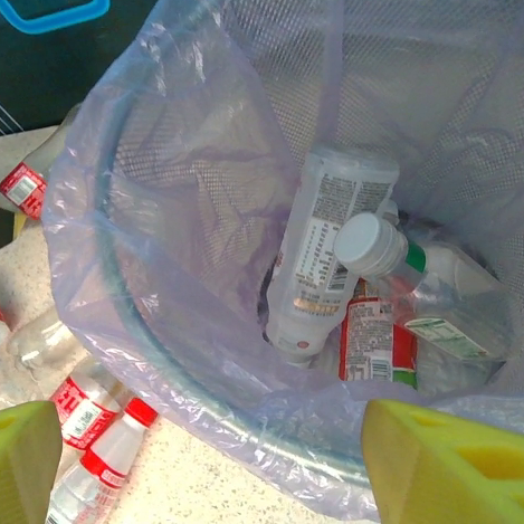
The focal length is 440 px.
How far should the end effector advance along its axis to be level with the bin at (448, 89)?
225 mm
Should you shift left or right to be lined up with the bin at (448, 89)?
right
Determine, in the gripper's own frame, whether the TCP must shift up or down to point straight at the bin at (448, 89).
up
